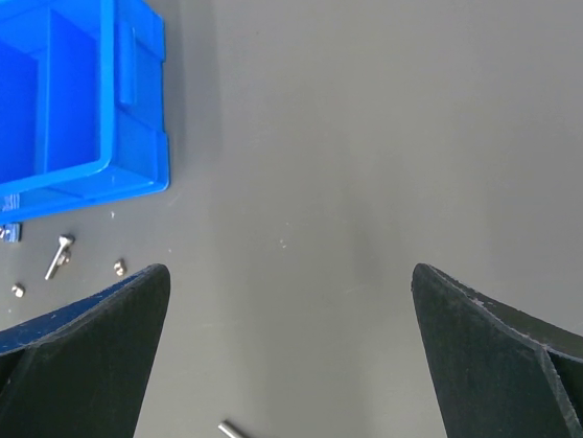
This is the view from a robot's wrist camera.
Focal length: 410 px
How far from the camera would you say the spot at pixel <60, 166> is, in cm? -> 37.4 cm
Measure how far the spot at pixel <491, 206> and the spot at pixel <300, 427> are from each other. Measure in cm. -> 21.9 cm
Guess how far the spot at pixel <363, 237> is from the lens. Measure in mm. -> 320 mm
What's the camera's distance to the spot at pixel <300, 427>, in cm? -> 31.2 cm
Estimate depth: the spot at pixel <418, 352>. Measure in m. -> 0.294 m
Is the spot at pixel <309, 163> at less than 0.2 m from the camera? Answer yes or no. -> No
